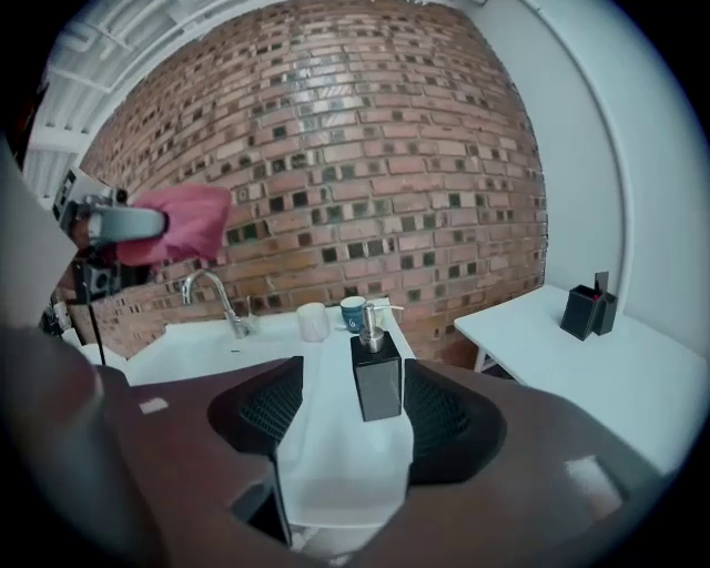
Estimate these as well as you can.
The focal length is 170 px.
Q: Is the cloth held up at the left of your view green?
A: No, the cloth at the left is pinkish red.
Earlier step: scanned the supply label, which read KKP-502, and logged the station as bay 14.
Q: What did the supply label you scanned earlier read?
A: The supply label read KKP-502.
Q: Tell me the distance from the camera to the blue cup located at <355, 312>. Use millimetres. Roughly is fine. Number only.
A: 443
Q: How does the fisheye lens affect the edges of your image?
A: Curved distortion with dark corners
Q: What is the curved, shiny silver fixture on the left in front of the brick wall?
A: A faucet
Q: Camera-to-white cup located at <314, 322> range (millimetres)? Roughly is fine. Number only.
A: 439
